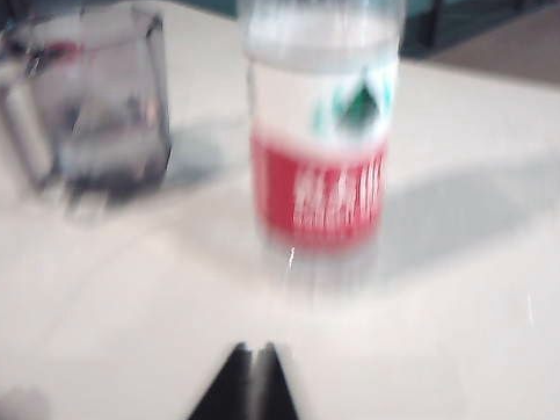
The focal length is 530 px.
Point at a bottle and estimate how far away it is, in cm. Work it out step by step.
Pixel: (321, 115)
Edge pixels: (248, 65), (398, 65)
Apparent size = 398 - 248 = 150 px
Real size ≈ 5.7 cm
Depth = focal length × real size / apparent size = 530 × 5.7 / 150 = 20.1 cm
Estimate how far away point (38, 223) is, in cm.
30.8
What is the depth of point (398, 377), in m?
0.224
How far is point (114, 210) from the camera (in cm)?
31.9
